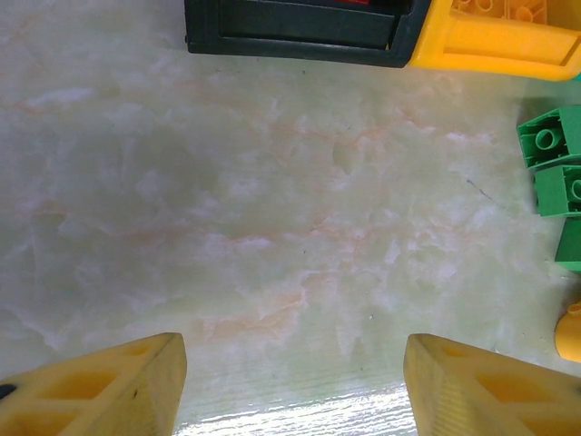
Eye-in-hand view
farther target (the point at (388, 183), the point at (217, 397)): The point at (388, 183).
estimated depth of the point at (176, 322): 18.0 centimeters.
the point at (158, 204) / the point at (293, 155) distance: 7.9 centimeters.
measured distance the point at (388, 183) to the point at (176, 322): 14.5 centimeters.
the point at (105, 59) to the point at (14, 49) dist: 4.2 centimeters.
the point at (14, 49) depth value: 17.9 centimeters.
